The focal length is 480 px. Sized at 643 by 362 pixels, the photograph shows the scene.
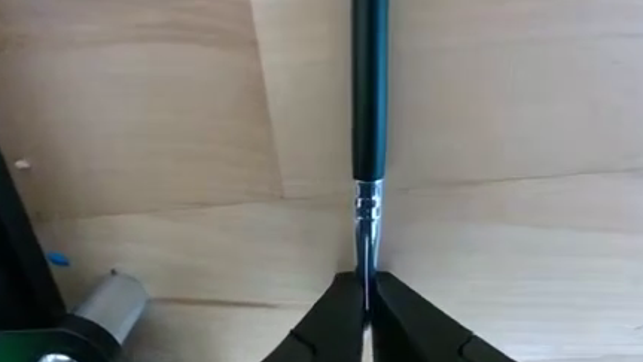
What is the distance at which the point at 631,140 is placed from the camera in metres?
0.087

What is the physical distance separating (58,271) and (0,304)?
1.7 cm

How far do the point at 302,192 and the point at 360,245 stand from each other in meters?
0.016

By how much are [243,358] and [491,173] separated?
7.1 cm

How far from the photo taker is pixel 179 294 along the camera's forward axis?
4.24 inches

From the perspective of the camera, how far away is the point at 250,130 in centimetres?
9.1

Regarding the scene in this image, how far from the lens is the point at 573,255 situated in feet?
0.316

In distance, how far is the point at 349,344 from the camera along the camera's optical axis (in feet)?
0.228

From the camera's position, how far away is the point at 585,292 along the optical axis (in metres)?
0.100

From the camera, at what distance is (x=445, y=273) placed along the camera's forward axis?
10.0 cm

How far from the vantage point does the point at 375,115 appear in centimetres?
8.7

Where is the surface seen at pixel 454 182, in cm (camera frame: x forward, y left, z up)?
(9.2, -2.5, 0.0)

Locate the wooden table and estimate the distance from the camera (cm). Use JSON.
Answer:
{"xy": [581, 87], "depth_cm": 8.4}

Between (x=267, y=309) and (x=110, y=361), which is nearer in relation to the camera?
(x=110, y=361)

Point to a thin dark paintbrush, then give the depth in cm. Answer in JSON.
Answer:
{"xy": [368, 57], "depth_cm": 8.3}

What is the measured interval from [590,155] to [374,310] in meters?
0.049

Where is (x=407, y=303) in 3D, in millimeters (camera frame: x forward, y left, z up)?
(87, -16, -22)
